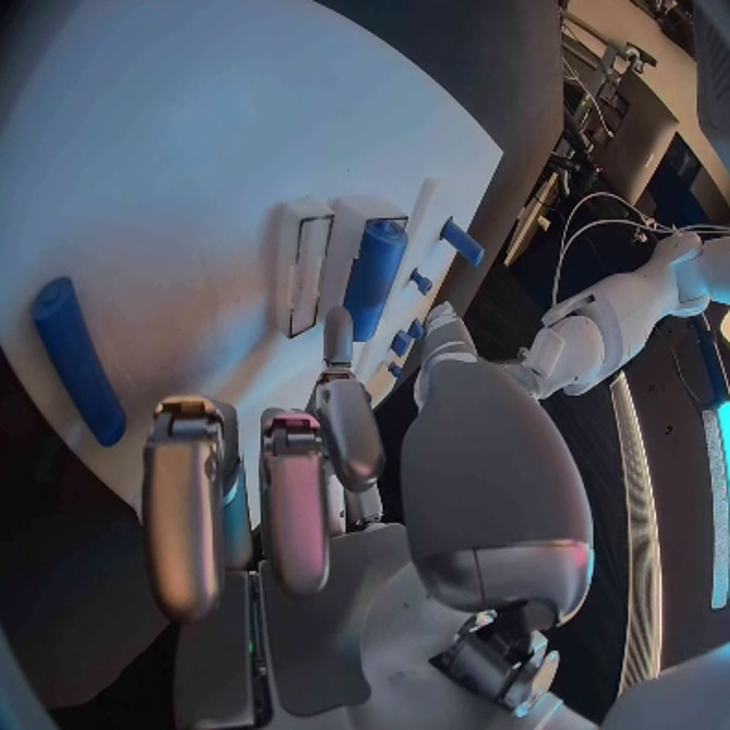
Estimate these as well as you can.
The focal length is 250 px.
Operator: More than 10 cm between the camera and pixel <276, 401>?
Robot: yep
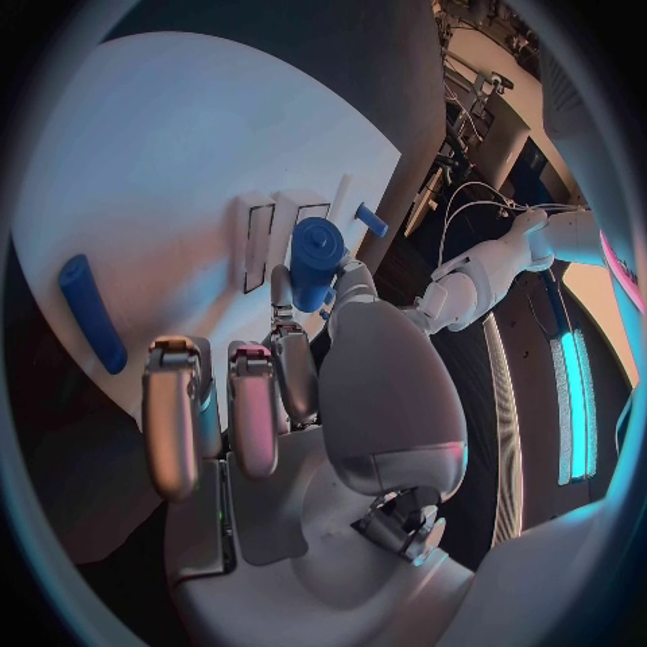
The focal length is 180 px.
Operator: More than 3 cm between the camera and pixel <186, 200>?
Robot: yep
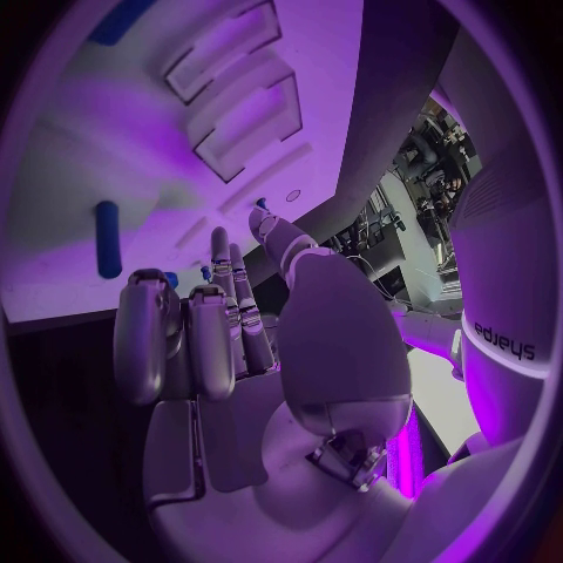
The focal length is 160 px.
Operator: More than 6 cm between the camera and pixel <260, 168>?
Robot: yep
